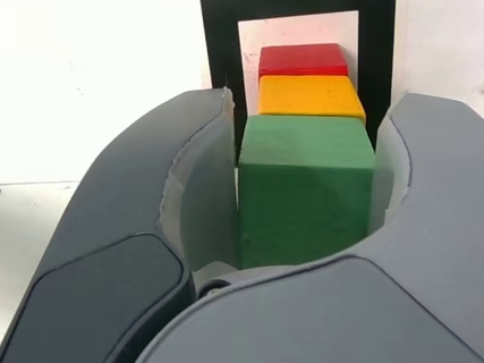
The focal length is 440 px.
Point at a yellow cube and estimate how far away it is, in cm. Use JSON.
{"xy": [286, 95], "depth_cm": 17.7}
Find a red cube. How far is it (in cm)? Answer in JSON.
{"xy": [314, 59], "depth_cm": 20.8}
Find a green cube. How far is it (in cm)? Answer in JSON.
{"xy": [306, 166], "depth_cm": 12.5}
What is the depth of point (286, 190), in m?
0.127
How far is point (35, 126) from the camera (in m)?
0.268
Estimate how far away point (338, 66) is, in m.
0.198
